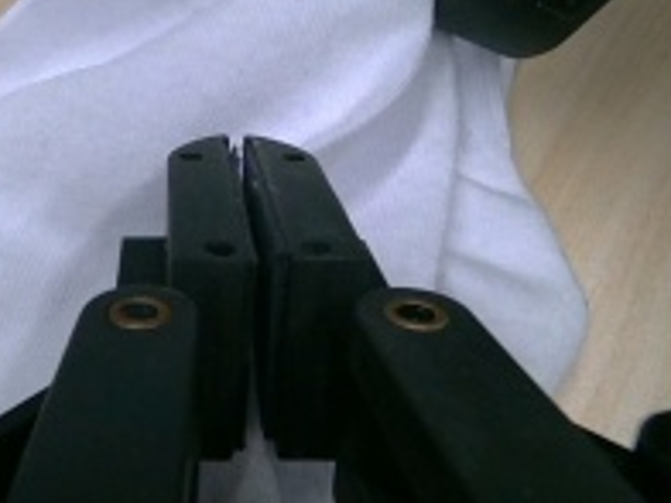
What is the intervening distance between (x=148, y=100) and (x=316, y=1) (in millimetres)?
30

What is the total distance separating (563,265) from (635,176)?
0.042 meters

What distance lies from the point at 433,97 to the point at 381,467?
7.2cm

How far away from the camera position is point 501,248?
0.131m

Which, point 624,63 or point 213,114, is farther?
point 624,63

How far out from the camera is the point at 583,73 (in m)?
0.171

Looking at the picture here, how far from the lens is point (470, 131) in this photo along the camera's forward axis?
144 mm

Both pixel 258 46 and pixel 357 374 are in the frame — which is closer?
pixel 357 374

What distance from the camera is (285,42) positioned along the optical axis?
11.2 centimetres

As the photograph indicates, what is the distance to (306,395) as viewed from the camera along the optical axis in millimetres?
82

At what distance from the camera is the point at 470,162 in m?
0.140

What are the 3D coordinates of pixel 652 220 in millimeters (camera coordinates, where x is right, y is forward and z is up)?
(61, 162, 7)

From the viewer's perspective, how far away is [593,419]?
0.139 m

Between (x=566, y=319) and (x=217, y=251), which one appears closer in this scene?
(x=217, y=251)

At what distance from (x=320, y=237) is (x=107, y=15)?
57 mm

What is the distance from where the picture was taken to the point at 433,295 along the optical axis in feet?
0.259

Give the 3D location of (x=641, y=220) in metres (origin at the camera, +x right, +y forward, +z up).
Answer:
(0.059, 0.161, 0.007)

